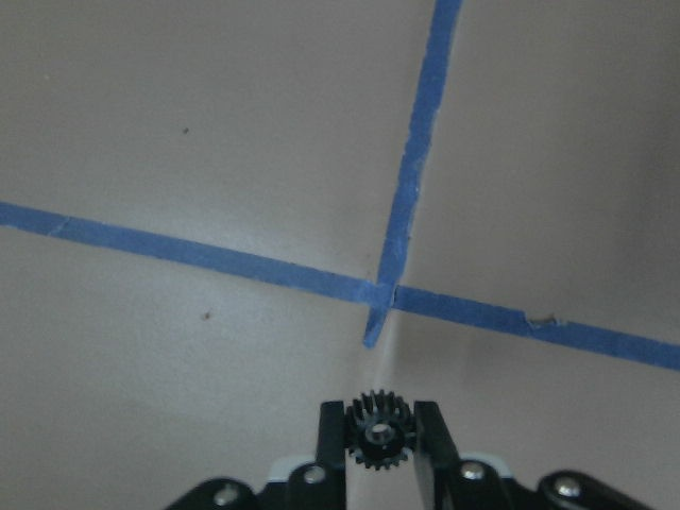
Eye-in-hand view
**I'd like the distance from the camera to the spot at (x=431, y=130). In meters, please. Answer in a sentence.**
The spot at (x=431, y=130) appears at a camera distance of 0.191m.

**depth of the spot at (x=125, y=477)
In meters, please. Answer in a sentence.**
Seen from the camera, the spot at (x=125, y=477) lies at a depth of 0.217m.

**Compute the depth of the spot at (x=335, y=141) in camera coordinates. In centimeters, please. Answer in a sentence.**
Seen from the camera, the spot at (x=335, y=141) lies at a depth of 19.5cm.

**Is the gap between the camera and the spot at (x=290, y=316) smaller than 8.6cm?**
No.

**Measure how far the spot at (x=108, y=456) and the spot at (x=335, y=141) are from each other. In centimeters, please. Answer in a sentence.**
Taking depth into account, the spot at (x=108, y=456) and the spot at (x=335, y=141) are 16.8cm apart.

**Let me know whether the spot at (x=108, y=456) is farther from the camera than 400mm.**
No.

